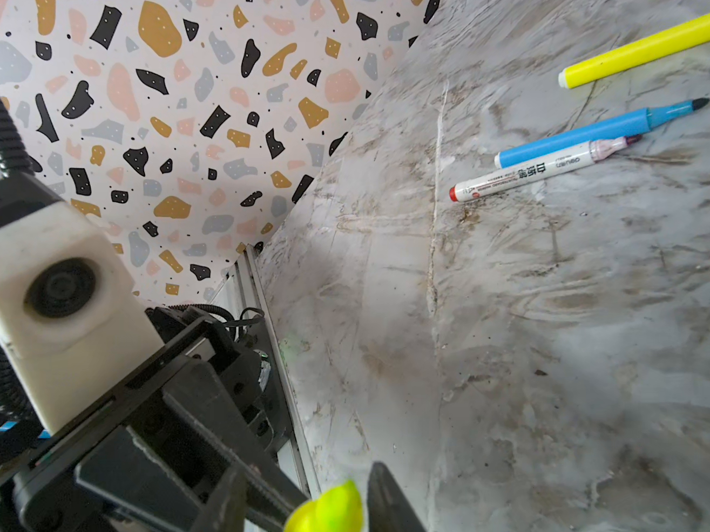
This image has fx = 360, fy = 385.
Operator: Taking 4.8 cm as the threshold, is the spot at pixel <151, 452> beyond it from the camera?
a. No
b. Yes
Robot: b.
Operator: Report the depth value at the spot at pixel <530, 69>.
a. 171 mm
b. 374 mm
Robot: b.
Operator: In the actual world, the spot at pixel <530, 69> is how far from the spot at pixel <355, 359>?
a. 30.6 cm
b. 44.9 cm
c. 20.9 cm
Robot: a.
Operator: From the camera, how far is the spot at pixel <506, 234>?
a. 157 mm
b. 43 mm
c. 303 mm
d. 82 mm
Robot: c.
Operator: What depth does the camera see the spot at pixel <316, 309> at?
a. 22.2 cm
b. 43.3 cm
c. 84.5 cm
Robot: b.
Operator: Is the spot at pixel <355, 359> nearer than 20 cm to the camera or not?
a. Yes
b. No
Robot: b.
